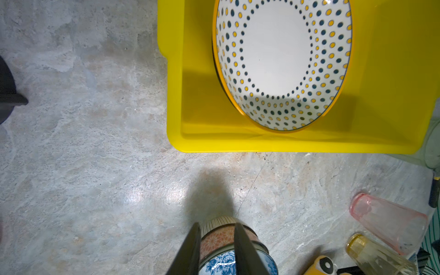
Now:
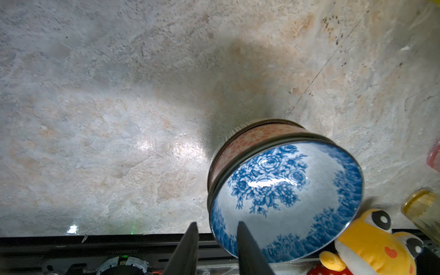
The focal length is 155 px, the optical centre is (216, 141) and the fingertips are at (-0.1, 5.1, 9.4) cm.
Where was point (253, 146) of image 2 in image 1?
[210, 252]
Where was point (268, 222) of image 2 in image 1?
out of view
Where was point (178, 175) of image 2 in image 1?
[169, 254]
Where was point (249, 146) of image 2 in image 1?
[209, 252]
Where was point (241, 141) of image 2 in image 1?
[206, 245]
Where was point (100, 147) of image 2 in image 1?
[113, 244]
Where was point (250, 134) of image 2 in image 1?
[211, 239]
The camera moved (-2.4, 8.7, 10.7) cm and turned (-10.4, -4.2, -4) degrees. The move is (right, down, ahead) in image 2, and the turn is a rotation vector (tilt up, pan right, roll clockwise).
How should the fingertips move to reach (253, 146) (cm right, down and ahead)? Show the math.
Match in image 1: (210, 252)
Lens distortion: small, but non-square pixels can throw off triangulation
Depth: about 10.0 cm
Right of the camera = (x - centre x) * depth / focal length = (253 - 216) * 10.0 / 155 = 2.4 cm
Down from the camera = (y - centre y) * depth / focal length = (146 - 141) * 10.0 / 155 = 0.3 cm
From the fingertips = (right, down, depth) - fingertips = (2.4, 0.3, 10.0) - (-0.1, 5.1, 9.4) = (2.5, -4.8, 0.6) cm
Between the fingers? no
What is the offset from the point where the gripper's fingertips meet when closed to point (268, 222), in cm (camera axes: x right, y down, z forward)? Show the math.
Match in image 1: out of view, so can't triangulate
Depth: about 16.0 cm
Right of the camera: about 5.4 cm
Down from the camera: about 7.8 cm
From the fingertips = (right, down, depth) - fingertips = (5.4, 7.8, 16.0) - (-0.1, 5.1, 9.4) = (5.5, 2.7, 6.6) cm
Between the fingers? no
